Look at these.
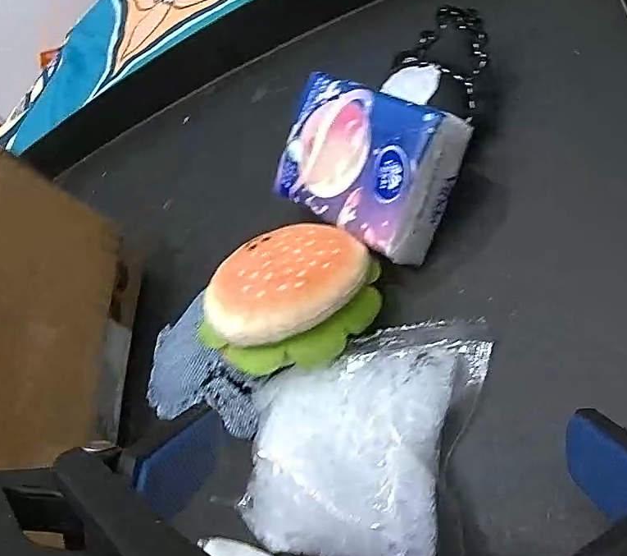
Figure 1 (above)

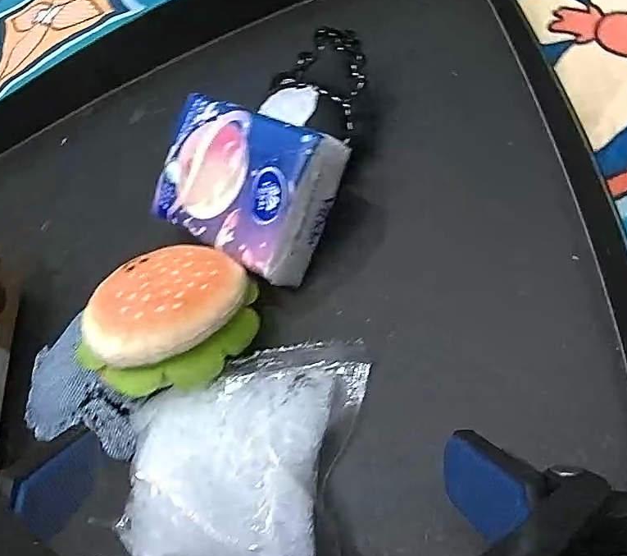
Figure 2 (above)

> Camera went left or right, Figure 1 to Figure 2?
right
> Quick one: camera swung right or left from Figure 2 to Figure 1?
left
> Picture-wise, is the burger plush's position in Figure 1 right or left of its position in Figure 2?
right
